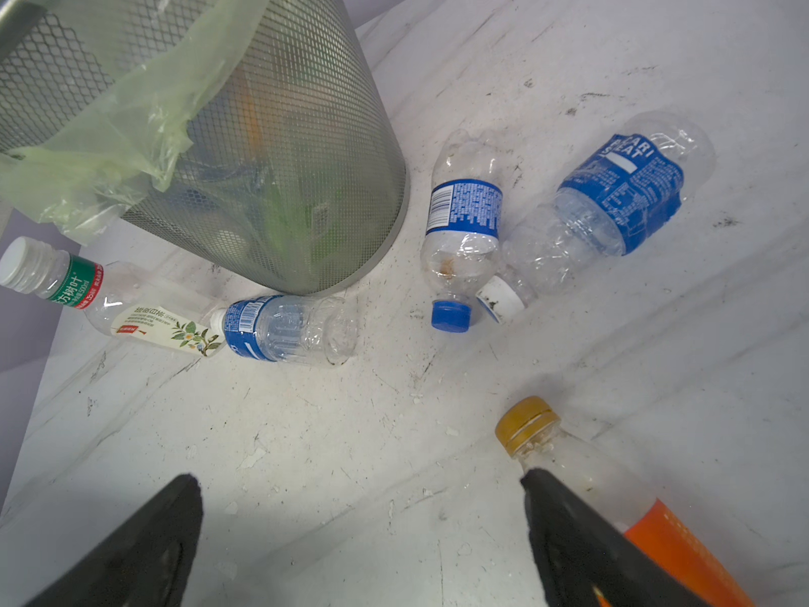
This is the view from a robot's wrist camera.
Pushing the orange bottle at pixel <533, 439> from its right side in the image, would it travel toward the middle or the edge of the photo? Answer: the middle
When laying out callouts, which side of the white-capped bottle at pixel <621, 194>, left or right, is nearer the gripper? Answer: left
